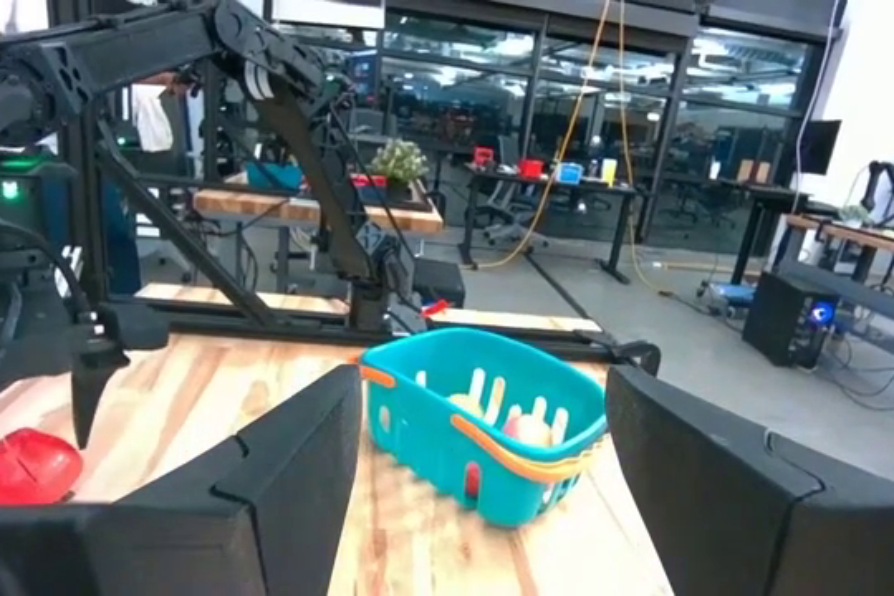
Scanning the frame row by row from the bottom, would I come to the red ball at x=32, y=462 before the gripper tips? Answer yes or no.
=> Yes.
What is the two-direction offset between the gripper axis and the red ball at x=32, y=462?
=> Left 31.1 cm / down 18.9 cm.
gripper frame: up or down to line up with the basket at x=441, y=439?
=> Down.
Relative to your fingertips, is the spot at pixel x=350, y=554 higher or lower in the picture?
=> Lower.
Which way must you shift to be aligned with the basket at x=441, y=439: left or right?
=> Left.
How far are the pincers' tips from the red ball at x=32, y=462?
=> Roughly 42.3 cm.
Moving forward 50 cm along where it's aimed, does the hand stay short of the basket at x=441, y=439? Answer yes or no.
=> No.
